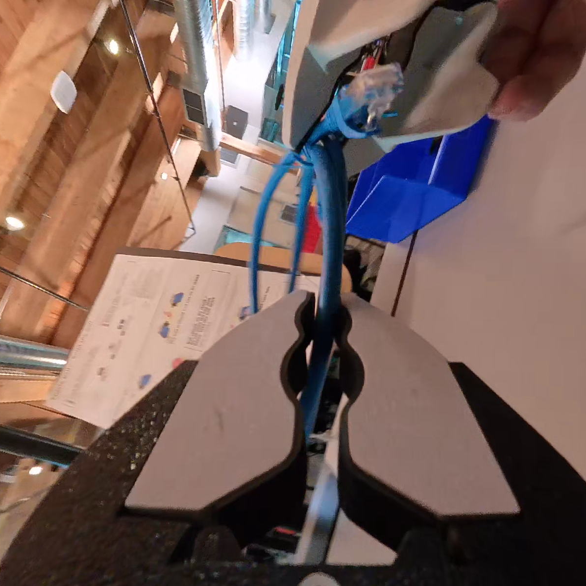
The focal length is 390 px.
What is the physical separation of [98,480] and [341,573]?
0.144ft

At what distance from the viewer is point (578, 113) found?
0.30 metres

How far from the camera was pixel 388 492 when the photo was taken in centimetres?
6.2

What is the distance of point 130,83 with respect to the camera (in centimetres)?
500.0

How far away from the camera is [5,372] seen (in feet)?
12.42

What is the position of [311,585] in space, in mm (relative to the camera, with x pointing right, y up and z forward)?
(3, -38, 47)

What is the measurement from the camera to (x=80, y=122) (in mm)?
4676

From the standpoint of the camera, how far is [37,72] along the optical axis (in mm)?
3528

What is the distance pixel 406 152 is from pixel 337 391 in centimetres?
45.1

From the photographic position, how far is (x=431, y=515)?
5.8cm

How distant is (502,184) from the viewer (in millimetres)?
383

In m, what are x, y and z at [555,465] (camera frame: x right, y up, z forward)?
(0.047, -0.031, 0.064)

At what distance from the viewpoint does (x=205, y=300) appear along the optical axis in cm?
61.0

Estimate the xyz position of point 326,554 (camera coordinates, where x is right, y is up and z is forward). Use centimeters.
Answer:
(4.9, -35.9, 50.0)
